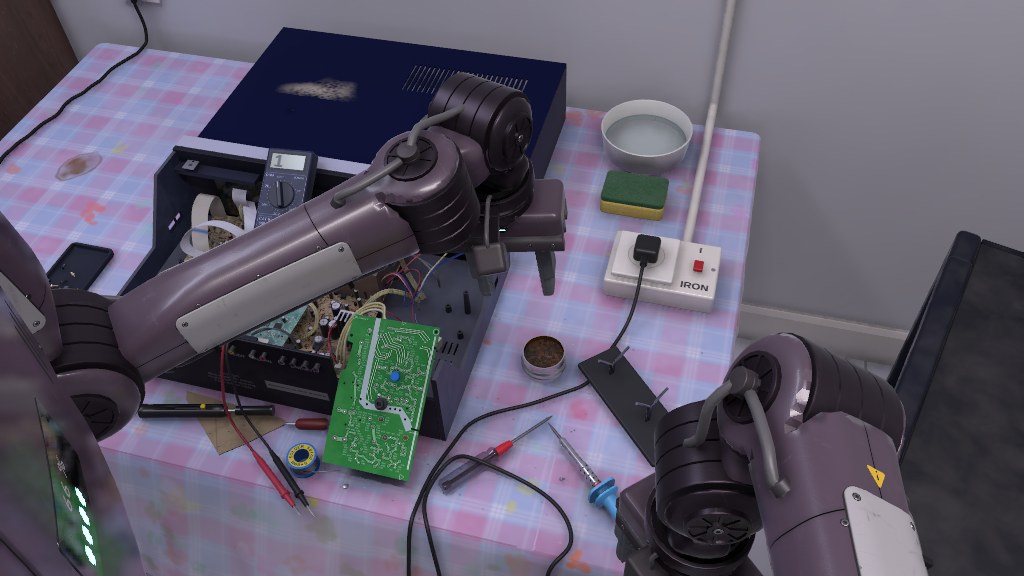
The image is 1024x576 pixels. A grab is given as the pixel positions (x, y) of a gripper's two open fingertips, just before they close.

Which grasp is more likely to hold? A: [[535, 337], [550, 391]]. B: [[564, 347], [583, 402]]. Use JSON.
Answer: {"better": "A", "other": "slips"}

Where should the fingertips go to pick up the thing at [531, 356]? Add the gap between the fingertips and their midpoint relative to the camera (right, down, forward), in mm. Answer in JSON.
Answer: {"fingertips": [[514, 363], [572, 363]], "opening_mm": 75, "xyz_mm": [41, 98, 1152]}

